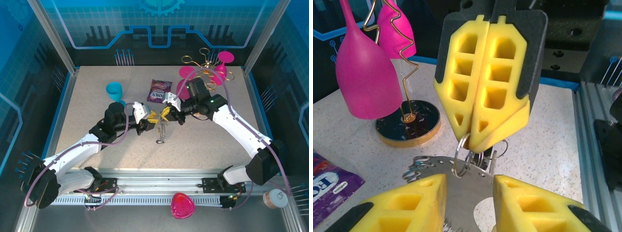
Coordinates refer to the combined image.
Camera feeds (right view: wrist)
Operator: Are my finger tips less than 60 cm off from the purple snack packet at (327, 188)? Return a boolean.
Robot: True
